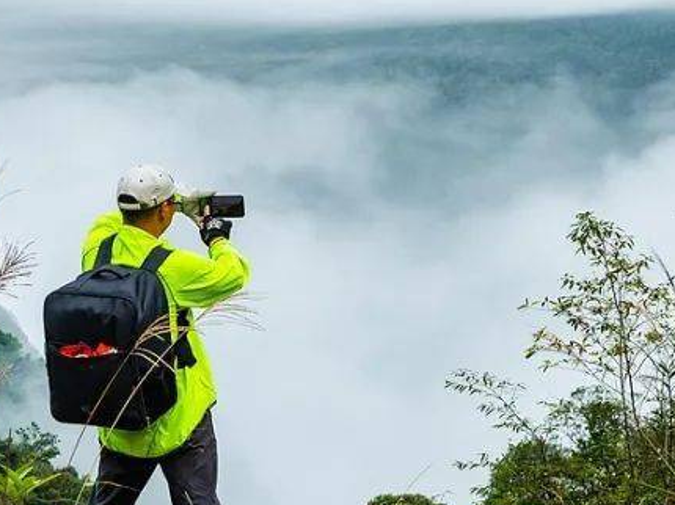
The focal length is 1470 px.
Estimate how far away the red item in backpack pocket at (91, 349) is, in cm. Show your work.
Endpoints: (57, 349), (117, 351)
Real size ≈ 19.2 cm
Size in the image = √((117 - 57)² + (351 - 349)²) = 60 px
Distance = focal length × real size / size in the image = 1470 × 19.2 / 60 = 470.4 cm
